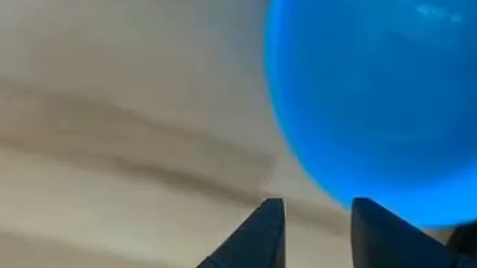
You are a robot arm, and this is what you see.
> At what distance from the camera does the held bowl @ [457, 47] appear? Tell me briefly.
17.7 centimetres.
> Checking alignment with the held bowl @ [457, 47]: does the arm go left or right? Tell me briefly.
Hmm, right.
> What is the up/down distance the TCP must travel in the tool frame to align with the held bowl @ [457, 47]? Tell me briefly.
Nudge it 2.8 centimetres up.
